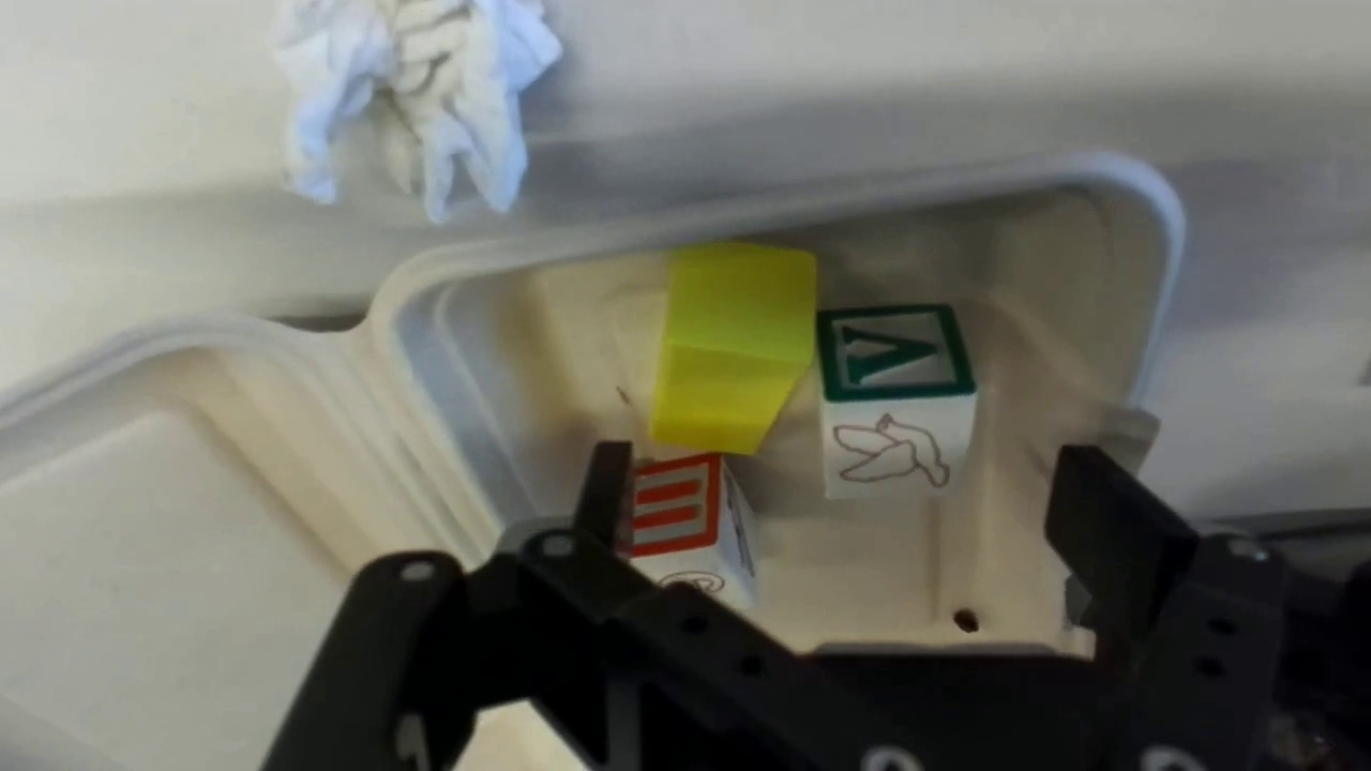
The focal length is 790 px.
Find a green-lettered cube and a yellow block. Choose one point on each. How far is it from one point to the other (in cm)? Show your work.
Green-lettered cube: pixel (900, 401), depth ≈ 16.1 cm
Yellow block: pixel (734, 348), depth ≈ 16.3 cm
Offset in the image plane ≈ 3.6 cm
Depth offset = 16.3 - 16.1 = 0.2 cm
Distance = √(offset in the image plane² + depth offset²) = √(3.6² + 0.2²) = 3.6 cm
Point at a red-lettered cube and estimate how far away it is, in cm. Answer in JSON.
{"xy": [677, 518], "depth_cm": 19.7}
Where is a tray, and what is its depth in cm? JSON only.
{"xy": [835, 583], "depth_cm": 25.5}
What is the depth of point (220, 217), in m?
0.169
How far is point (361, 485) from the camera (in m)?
0.199
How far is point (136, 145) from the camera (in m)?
0.158
